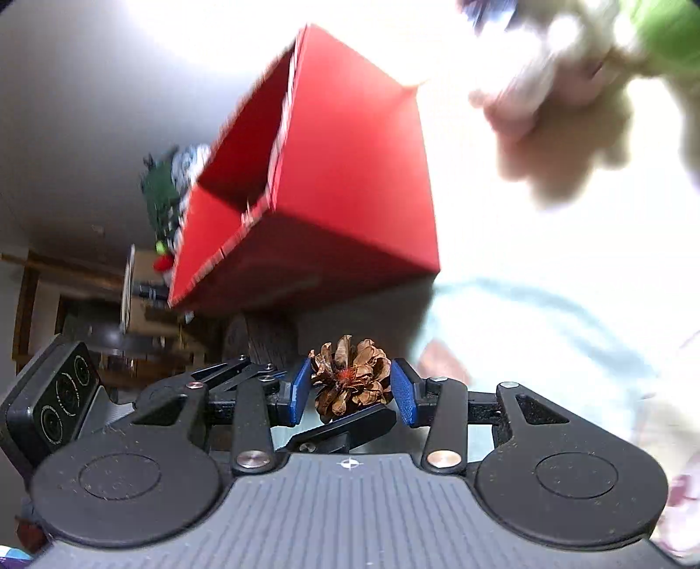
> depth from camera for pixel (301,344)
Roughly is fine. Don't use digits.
three hundred forty-eight millimetres
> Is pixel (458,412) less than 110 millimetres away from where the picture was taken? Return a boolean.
true
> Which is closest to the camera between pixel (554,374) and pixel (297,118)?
pixel (554,374)
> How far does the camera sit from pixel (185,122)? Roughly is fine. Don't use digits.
seven hundred ninety-eight millimetres
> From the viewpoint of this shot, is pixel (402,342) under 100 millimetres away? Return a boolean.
false
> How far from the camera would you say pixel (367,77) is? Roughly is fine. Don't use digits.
two hundred forty-six millimetres
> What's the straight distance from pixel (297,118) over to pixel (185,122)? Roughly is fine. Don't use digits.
eight hundred fifty-nine millimetres
